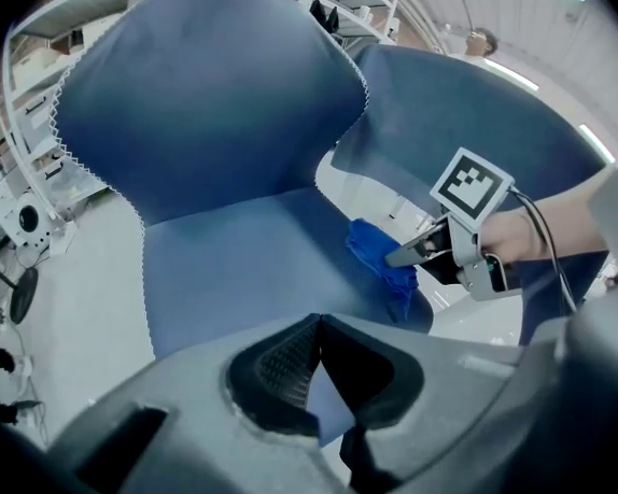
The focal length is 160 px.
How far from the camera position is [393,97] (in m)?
0.243

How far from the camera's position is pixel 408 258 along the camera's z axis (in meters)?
0.199

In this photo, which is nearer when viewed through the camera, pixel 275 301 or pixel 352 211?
pixel 275 301

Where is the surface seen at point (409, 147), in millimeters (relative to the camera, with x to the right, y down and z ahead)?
(217, -214, 282)

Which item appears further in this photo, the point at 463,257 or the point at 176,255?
the point at 176,255

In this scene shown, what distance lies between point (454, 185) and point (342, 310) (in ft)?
0.694

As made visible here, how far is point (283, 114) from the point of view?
0.228m

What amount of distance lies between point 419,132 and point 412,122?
27 mm

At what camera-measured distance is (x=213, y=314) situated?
0.186m

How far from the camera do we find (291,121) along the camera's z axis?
0.794ft

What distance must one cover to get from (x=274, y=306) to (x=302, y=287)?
0.155ft

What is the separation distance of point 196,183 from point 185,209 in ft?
0.172

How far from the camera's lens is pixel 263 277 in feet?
0.755

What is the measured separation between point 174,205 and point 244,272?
17.0cm

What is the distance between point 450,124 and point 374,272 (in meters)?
0.322

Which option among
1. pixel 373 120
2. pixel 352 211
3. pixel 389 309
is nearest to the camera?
pixel 389 309

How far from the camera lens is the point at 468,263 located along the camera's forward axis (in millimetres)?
128

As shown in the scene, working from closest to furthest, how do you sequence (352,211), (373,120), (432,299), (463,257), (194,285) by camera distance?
(463,257) < (194,285) < (373,120) < (432,299) < (352,211)

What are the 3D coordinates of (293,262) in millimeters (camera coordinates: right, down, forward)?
(-24, 24, 255)

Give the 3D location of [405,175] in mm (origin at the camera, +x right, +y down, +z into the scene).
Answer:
(221, -163, 320)

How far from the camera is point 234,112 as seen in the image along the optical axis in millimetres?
188

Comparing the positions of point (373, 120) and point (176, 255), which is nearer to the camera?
point (176, 255)

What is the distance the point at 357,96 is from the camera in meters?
0.234
